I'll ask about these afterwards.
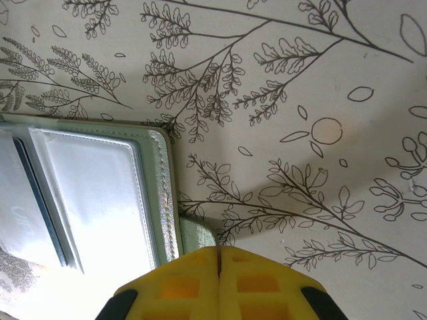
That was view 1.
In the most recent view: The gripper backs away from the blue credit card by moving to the right.
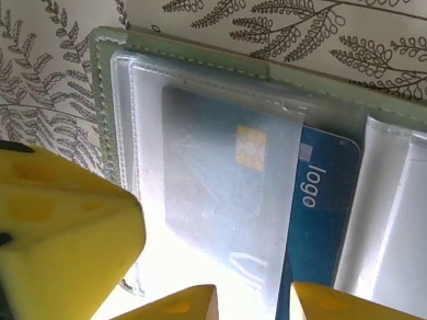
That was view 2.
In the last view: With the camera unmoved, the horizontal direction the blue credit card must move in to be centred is left.
